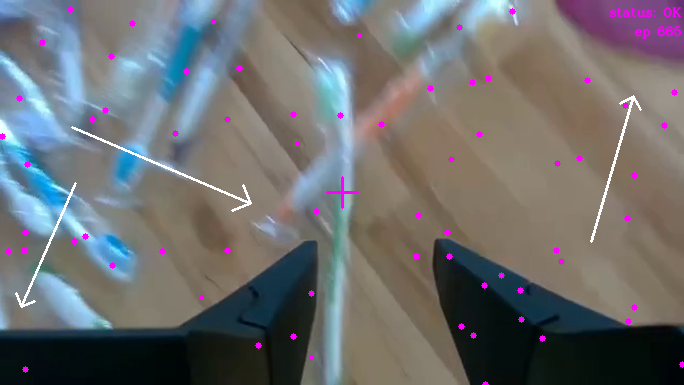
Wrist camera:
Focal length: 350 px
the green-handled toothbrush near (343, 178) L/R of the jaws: Left.
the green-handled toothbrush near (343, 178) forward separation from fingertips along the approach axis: 0.095 metres.
